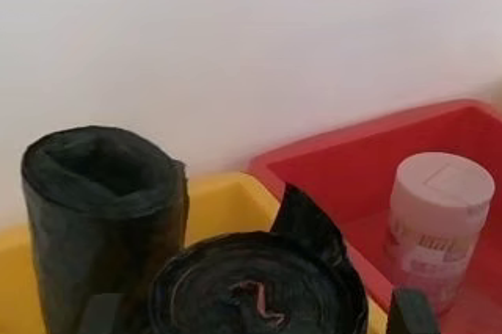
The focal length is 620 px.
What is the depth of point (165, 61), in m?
0.316
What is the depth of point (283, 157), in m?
0.349
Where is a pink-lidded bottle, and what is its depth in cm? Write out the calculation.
Pixel: (440, 198)
Endpoints: (389, 214), (475, 243)
Size in pixels = √((475 − 389)² + (243 − 214)²) = 91 px
Actual size ≈ 4.6 cm
Depth = focal length × actual size / size in pixels = 620 × 4.6 / 91 = 31.3 cm
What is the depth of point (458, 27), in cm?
38.7
